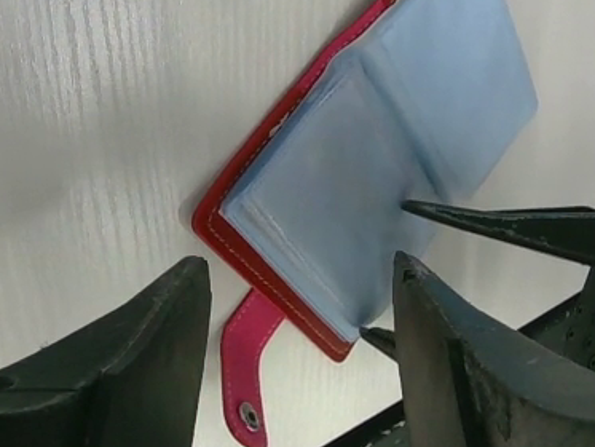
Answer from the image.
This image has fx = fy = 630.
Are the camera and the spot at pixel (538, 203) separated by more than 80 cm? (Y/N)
N

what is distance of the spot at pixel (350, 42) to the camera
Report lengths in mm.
Roughly 210 mm from the viewpoint.

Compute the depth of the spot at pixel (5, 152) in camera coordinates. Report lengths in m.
0.153 m from the camera.

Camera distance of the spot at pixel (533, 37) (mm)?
285 mm, roughly.

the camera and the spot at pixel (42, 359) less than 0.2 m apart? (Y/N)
Y

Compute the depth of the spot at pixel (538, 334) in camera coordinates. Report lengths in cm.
Depth: 37.8 cm.

